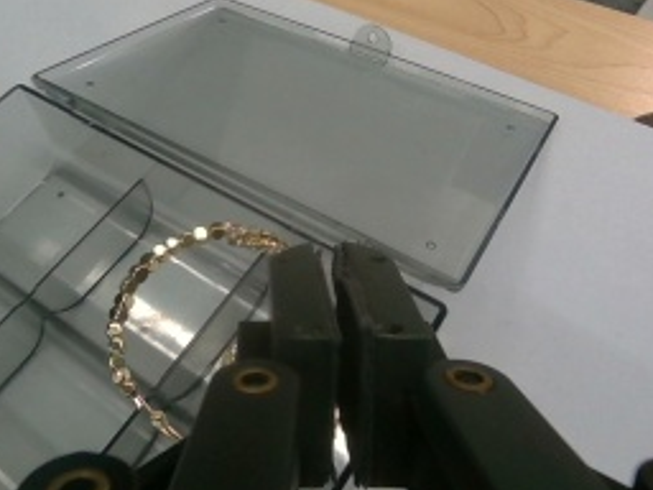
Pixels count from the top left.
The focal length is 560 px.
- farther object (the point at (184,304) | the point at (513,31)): The point at (513,31)
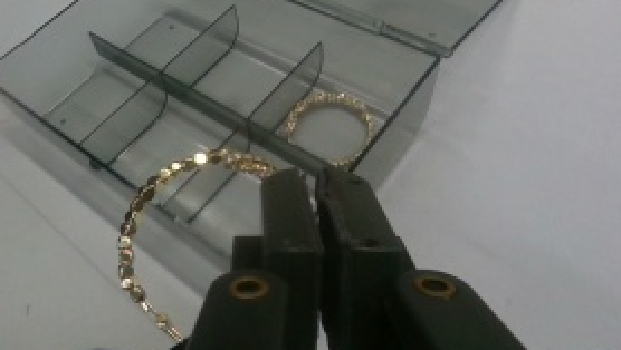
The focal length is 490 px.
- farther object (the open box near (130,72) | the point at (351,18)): The open box near (130,72)
